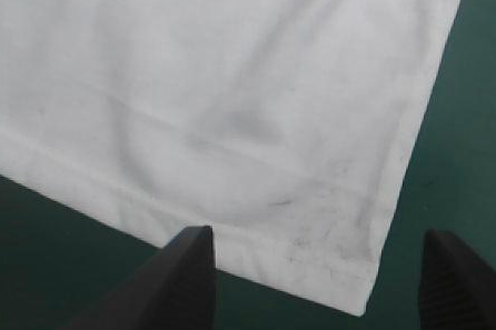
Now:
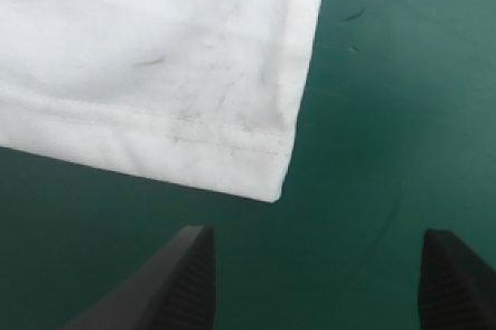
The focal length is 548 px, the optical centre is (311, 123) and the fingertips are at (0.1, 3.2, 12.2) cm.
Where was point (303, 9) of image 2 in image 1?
[392, 176]
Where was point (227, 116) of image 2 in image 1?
[330, 246]
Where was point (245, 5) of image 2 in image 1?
[351, 170]
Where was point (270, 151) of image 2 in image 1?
[360, 276]
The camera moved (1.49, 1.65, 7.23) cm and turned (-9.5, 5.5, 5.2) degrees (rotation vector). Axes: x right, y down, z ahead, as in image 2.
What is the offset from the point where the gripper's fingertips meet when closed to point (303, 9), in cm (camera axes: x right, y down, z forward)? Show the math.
In image 1: (392, 176)
Lens distortion: small
Corrected for the turn = (392, 176) rotated by (9.5, -5.5, -5.2) degrees = (339, 80)
Disparity in y = 80 - 9 = 71 px
Pixels from centre = 80 - 123 = -43 px
Depth = (focal length · move down - pixels from centre · move ahead) / disparity = (548 · 1.65 - (-43) · 7.23) / 71 = (904.2 - (-310.89)) / 71 = 1215.09 / 71 = 17.1 cm
Right of the camera = (x - centre x) · depth / focal length = (303 - 311) · 17.1 / 548 = -0.2 cm
Down from the camera = (y - centre y) · depth / focal length = (9 - 123) · 17.1 / 548 = -3.6 cm
From the fingertips = (right, down, depth) - fingertips = (-0.2, -3.6, 17.1) - (0.1, 3.2, 12.2) = (-0.3, -6.8, 4.9) cm
Would the fingertips close on that exact spot? no
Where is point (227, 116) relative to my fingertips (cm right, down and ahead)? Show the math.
In image 1: (330, 246)
Lens distortion: small
Corrected for the turn = (330, 246) rotated by (9.5, -5.5, -5.2) degrees = (284, 153)
Disparity in x = 284 - 227 = 57 px
Pixels from centre = 284 - 311 = -27 px
Depth = (focal length · move right - pixels from centre · move ahead) / disparity = (548 · 1.49 - (-27) · 7.23) / 57 = (816.52 - (-195.21)) / 57 = 1011.73 / 57 = 17.7 cm
Right of the camera = (x - centre x) · depth / focal length = (227 - 311) · 17.7 / 548 = -2.7 cm
Down from the camera = (y - centre y) · depth / focal length = (116 - 123) · 17.7 / 548 = -0.2 cm
From the fingertips = (right, down, depth) - fingertips = (-2.7, -0.2, 17.7) - (0.1, 3.2, 12.2) = (-2.8, -3.4, 5.5) cm
Would the fingertips close on that exact spot? no
